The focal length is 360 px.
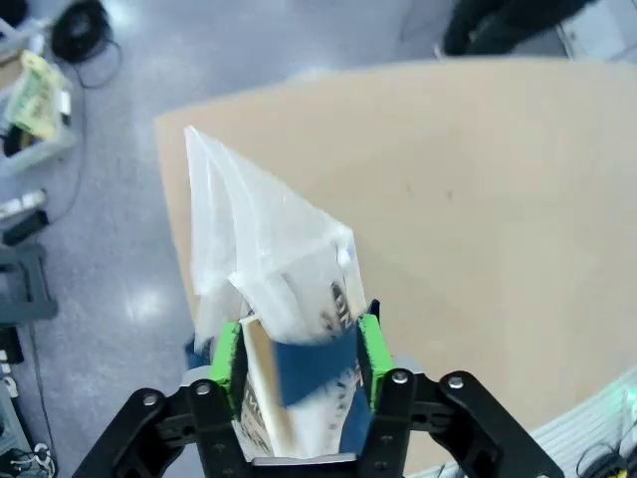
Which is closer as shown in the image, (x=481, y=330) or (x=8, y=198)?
(x=481, y=330)

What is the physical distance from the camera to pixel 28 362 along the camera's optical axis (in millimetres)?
1358

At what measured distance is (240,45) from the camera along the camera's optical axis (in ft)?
4.40

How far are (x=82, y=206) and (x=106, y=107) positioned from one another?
18.01 inches

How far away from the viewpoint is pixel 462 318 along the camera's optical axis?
47.0cm

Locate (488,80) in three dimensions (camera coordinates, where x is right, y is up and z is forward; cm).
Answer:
(25.7, 24.7, 46.5)

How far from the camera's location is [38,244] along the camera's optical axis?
1.34 meters

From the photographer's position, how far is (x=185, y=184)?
17.86 inches

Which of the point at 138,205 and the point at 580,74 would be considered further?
the point at 138,205

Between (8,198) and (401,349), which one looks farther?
(8,198)

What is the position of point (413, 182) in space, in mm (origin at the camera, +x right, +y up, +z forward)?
(128, 82, 466)

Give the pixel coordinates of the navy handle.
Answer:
(312, 366)

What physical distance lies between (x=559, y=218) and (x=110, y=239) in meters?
1.53

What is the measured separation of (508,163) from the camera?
1.537 feet

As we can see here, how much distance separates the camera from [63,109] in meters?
1.24

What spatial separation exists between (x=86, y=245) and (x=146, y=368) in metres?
0.60

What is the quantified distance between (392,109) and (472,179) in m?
0.15

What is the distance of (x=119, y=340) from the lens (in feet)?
4.46
